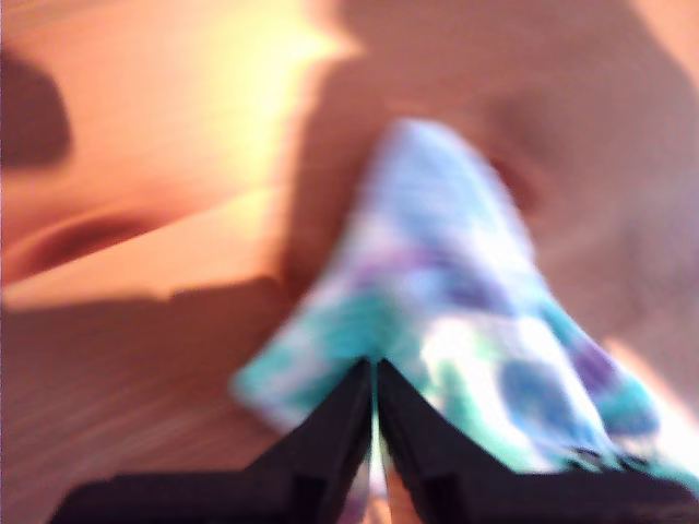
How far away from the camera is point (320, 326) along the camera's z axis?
4.93 inches

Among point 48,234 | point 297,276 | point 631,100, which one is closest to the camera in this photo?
point 48,234

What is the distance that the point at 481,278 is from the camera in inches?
5.18

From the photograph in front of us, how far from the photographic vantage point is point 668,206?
0.566ft

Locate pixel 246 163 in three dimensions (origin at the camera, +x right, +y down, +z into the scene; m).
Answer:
(-0.028, -0.027, 0.121)

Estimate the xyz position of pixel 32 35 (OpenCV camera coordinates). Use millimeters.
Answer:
(-68, -49, 101)

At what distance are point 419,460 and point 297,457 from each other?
0.020 meters

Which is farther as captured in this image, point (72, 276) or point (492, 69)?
point (492, 69)

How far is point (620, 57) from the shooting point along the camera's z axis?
5.95 inches

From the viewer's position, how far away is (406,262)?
0.125m

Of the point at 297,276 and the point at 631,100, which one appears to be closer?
the point at 297,276

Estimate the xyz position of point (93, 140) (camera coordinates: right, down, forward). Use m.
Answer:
(-0.059, -0.029, 0.110)

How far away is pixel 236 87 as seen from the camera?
117 millimetres

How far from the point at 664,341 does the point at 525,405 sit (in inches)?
3.31

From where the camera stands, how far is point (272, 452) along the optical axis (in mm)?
86

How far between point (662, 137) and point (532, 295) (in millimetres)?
75

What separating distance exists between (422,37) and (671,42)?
8.7 centimetres

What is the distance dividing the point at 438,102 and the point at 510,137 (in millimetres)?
26

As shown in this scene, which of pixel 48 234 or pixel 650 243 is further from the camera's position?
pixel 650 243

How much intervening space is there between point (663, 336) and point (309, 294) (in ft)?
0.458

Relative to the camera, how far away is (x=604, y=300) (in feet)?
0.567

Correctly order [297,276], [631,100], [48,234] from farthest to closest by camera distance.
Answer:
[631,100]
[297,276]
[48,234]

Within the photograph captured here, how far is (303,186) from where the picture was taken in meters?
0.128
